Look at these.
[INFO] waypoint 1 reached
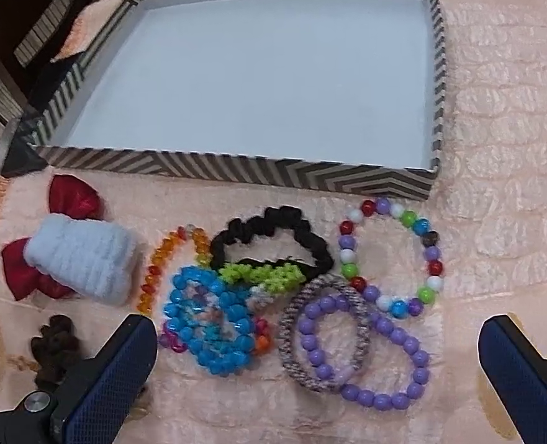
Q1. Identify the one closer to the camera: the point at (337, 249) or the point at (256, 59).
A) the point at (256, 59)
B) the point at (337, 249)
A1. B) the point at (337, 249)

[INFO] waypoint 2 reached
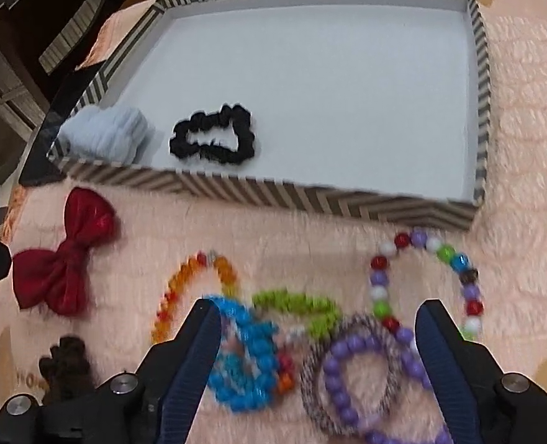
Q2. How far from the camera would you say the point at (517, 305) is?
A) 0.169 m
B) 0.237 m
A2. A) 0.169 m

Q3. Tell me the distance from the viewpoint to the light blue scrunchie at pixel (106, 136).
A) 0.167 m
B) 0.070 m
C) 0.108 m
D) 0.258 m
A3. D) 0.258 m

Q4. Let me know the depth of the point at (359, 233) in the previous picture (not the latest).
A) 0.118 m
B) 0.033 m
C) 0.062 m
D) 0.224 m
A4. D) 0.224 m

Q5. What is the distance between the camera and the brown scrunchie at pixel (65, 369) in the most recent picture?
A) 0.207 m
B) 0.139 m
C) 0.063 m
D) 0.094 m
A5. A) 0.207 m

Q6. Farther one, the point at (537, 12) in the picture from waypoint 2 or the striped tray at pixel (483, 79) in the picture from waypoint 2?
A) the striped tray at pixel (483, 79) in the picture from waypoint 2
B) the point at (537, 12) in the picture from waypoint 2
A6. B) the point at (537, 12) in the picture from waypoint 2

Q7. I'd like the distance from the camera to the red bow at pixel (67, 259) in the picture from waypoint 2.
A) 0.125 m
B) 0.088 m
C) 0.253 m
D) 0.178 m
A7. C) 0.253 m

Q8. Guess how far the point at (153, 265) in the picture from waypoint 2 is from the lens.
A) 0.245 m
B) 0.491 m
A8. A) 0.245 m

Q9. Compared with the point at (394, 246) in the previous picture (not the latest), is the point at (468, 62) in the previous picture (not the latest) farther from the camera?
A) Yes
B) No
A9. A) Yes

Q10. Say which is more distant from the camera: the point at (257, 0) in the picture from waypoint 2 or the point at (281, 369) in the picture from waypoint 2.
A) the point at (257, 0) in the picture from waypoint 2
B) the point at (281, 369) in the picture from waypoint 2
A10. A) the point at (257, 0) in the picture from waypoint 2

